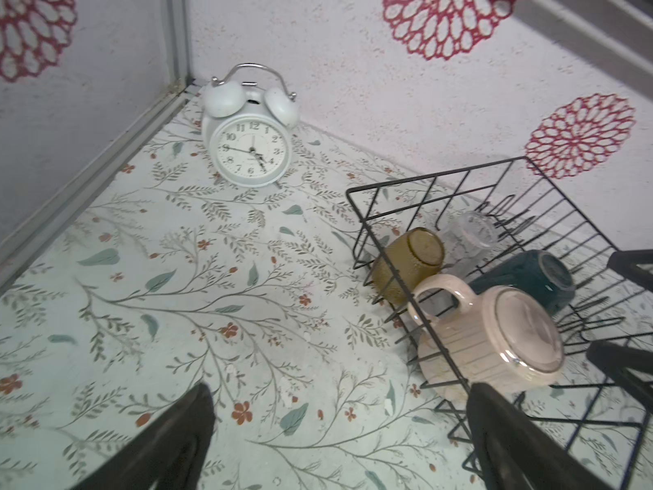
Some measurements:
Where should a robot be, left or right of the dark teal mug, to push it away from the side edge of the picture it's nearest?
right
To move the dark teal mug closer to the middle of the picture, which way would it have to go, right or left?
left
